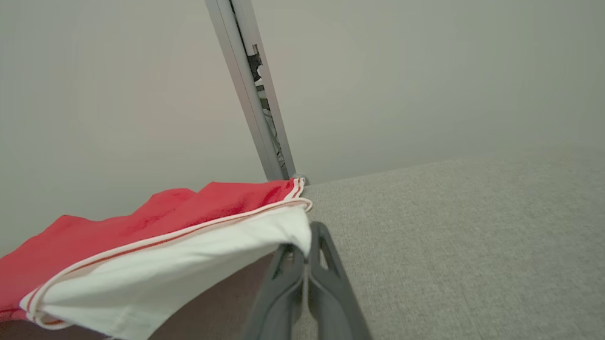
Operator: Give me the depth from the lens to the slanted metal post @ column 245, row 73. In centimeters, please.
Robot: 56.8
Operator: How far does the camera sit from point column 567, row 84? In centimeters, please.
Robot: 54.0
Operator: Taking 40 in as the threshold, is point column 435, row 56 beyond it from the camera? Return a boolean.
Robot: false
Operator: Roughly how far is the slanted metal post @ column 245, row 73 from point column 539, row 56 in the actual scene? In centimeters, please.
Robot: 50.9
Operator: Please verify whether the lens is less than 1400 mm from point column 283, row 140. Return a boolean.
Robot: true
